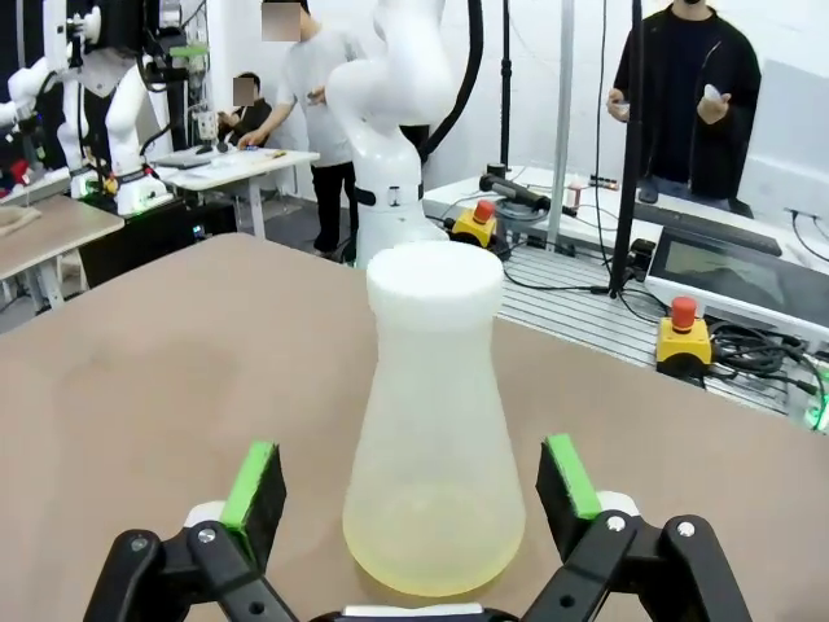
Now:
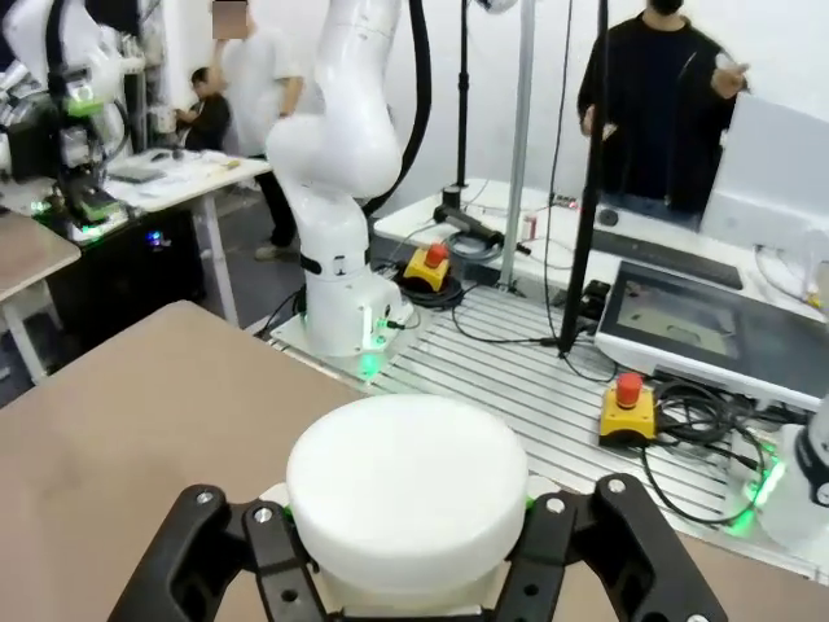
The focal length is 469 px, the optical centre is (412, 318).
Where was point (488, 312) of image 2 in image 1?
[537, 267]
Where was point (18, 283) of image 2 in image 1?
[61, 246]
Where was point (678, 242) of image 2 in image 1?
[716, 217]
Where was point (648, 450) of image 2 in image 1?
[706, 381]
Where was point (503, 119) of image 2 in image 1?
[541, 122]
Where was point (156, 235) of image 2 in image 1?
[197, 228]
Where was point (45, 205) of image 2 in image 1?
[90, 190]
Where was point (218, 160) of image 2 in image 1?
[263, 151]
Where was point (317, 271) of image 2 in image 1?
[371, 202]
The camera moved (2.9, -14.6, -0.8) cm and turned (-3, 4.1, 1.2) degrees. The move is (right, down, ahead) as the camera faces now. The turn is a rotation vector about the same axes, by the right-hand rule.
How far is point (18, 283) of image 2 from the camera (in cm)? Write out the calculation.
In image 1: (61, 246)
Lens distortion: too large to triangulate
Estimated depth: about 106.7 cm
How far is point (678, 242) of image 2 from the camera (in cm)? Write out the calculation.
In image 1: (716, 217)
Lens distortion: too large to triangulate
Estimated depth: about 115.1 cm
